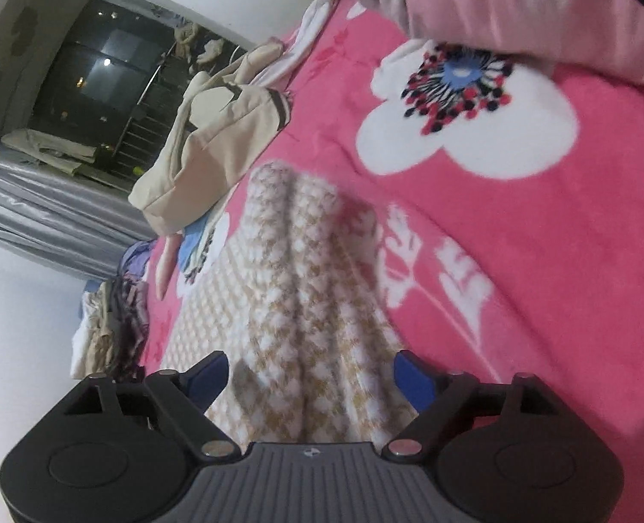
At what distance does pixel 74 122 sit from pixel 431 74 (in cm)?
361.0

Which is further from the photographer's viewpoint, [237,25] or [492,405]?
[237,25]

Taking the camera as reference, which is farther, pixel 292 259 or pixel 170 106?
pixel 170 106

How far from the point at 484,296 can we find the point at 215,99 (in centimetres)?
55.4

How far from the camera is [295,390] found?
12.8 cm

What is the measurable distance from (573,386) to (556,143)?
0.404 feet

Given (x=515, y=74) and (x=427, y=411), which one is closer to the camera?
(x=427, y=411)

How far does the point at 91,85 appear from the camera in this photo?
2.239m

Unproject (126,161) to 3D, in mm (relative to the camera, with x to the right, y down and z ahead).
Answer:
(-1998, -1063, 2734)

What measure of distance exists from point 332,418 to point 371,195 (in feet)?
0.513

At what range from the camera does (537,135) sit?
0.141m

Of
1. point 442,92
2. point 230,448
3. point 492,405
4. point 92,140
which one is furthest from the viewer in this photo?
point 92,140

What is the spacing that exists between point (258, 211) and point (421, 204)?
0.105m

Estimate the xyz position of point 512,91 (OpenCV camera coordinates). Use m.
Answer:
(0.124, -0.113, 0.159)

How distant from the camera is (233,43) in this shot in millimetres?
1561

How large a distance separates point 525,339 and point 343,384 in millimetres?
87

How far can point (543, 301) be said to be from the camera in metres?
0.117

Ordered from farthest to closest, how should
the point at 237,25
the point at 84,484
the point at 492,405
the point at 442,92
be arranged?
the point at 237,25, the point at 442,92, the point at 492,405, the point at 84,484

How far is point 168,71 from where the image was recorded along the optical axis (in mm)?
2477

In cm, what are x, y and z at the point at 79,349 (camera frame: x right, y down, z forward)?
(-66.7, 23.1, 66.6)

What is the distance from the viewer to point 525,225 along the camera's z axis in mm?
136

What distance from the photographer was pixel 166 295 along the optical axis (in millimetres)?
650

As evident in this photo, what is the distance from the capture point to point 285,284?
6.72 inches
